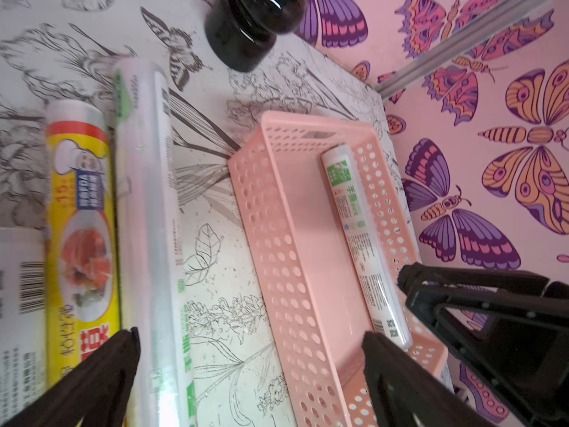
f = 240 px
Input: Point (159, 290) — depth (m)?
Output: about 0.161m
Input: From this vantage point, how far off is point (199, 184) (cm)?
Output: about 24.9cm
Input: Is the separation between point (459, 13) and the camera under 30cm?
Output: no
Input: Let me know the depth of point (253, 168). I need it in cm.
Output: about 24.4cm
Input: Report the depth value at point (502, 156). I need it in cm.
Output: about 57.0cm
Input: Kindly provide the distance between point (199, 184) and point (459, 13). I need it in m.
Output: about 0.644m
